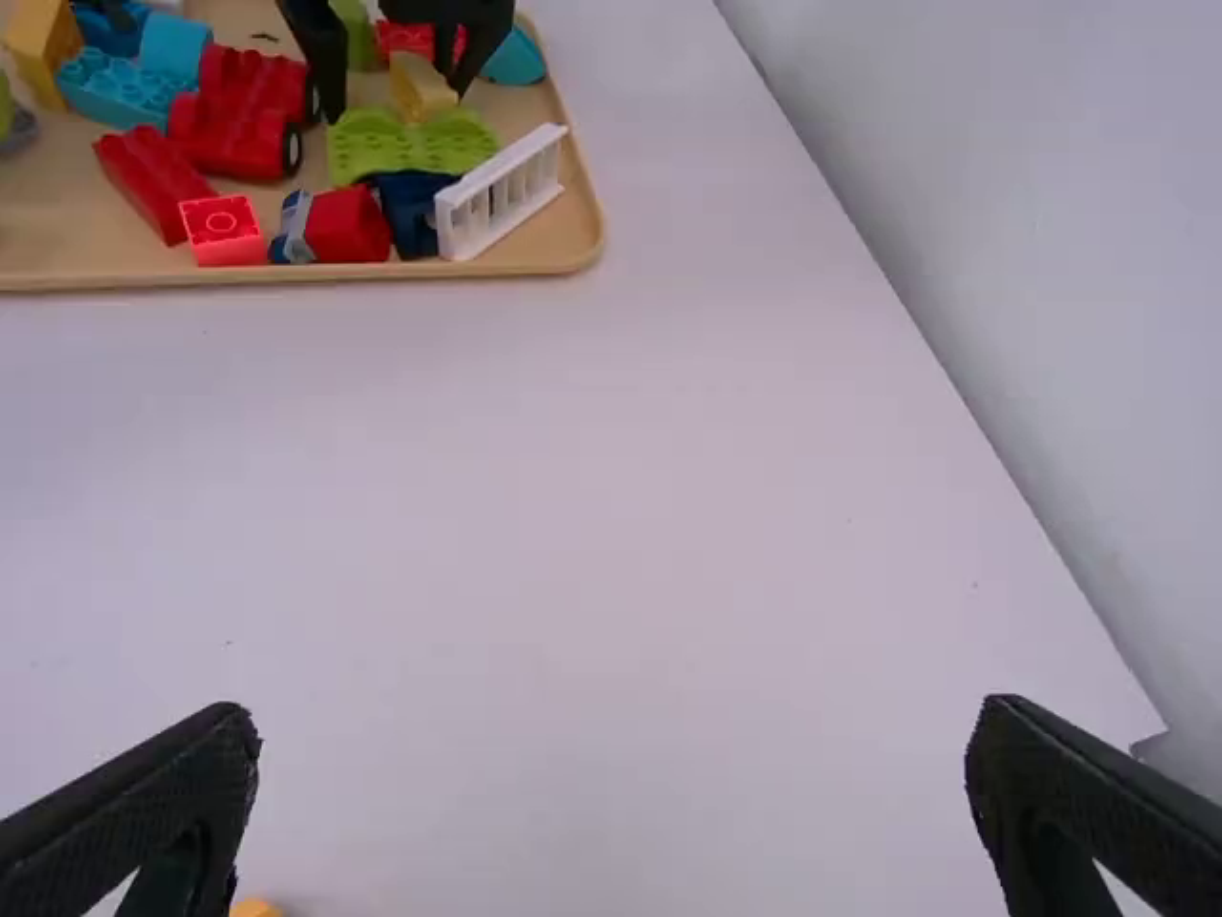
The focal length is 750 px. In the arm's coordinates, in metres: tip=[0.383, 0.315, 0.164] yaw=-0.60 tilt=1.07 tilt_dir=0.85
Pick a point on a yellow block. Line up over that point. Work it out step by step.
Yellow block: at (422, 94)
Spot straight below the gripper: (497, 892)
Gap right in the image ≈ -0.080 m
Gap up in the image ≈ 0.389 m
Image right, in the arm's axes = (cos(yaw), sin(yaw)) = (cos(-0.60), sin(-0.60)) = (0.825, -0.565)
Image up, in the arm's axes = (-sin(yaw), cos(yaw)) = (0.565, 0.825)
Move = gap right × image right + gap up × image up = -0.080 × (0.825, -0.565) + 0.389 × (0.565, 0.825) = (0.154, 0.366) m
New position = tip + move = (0.383, 0.315) + (0.154, 0.366) = (0.537, 0.681) m
Length of the move = √(0.154² + 0.366²) = 0.397 m
Lined up to begin with (within 0.02 m)? 0.397 ≥ 0.02, so no
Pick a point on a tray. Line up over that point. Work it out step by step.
Tray: at (69, 234)
Spot straight below the gripper: (497, 892)
Gap right in the image ≈ -0.234 m
Gap up in the image ≈ 0.276 m
Image right, in the arm's axes = (cos(yaw), sin(yaw)) = (cos(-0.60), sin(-0.60)) = (0.825, -0.565)
Image up, in the arm's axes = (-sin(yaw), cos(yaw)) = (0.565, 0.825)
Move = gap right × image right + gap up × image up = -0.234 × (0.825, -0.565) + 0.276 × (0.565, 0.825) = (-0.037, 0.360) m
New position = tip + move = (0.383, 0.315) + (-0.037, 0.360) = (0.346, 0.675) m
Length of the move = √((-0.037)² + 0.360²) = 0.362 m
Lined up to begin with (within 0.02 m)? 0.362 ≥ 0.02, so no
